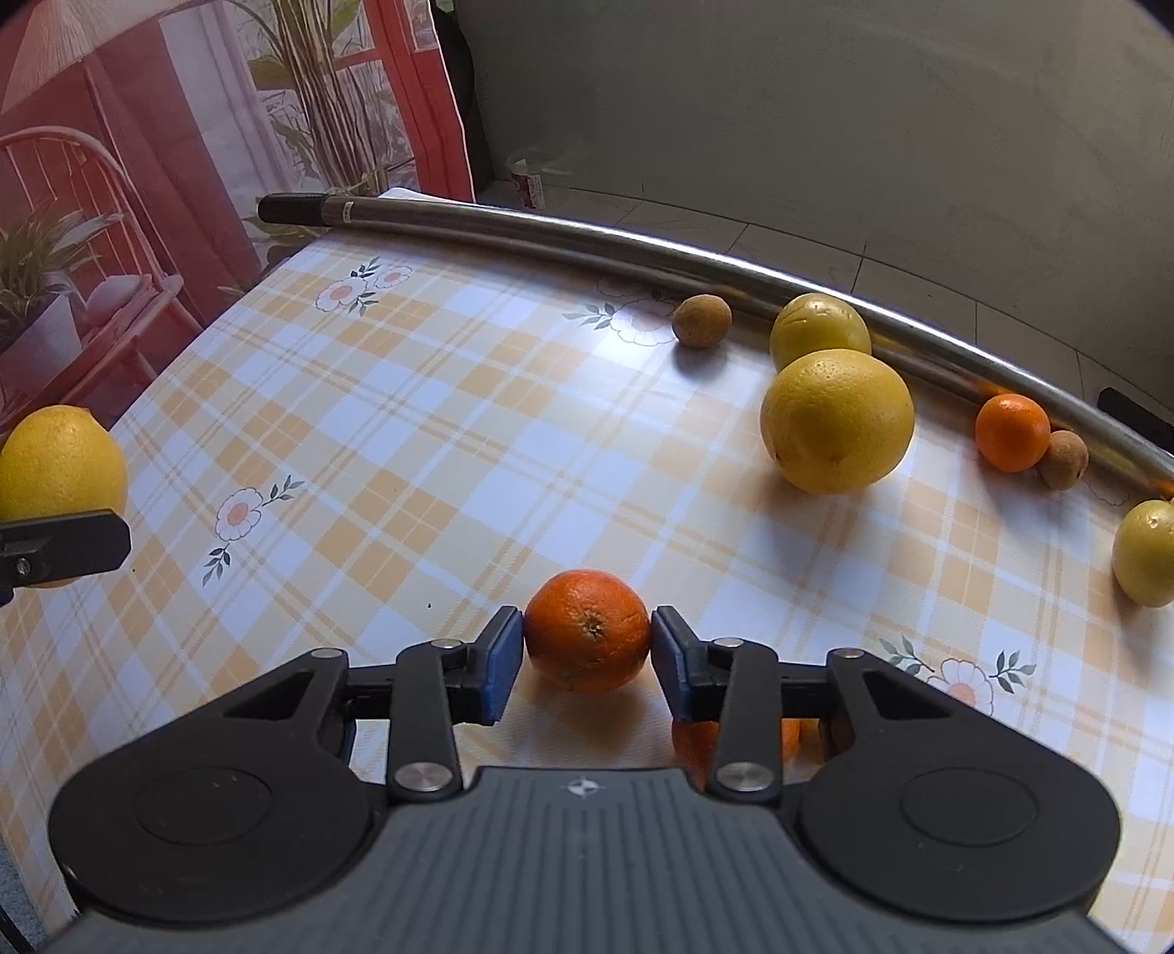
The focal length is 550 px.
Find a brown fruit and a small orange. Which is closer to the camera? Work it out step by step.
Brown fruit: at (702, 321), depth ≈ 24.9 cm
Small orange: at (587, 630), depth ≈ 13.5 cm
Compare the depths: 13.5 < 24.9
Answer: small orange
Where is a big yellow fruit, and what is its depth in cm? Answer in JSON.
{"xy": [837, 422], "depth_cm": 17.2}
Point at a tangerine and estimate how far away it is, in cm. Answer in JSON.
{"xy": [1012, 432], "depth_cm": 18.5}
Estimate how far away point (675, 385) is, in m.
0.250
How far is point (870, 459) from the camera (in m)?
0.173
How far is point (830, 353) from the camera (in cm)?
18.3
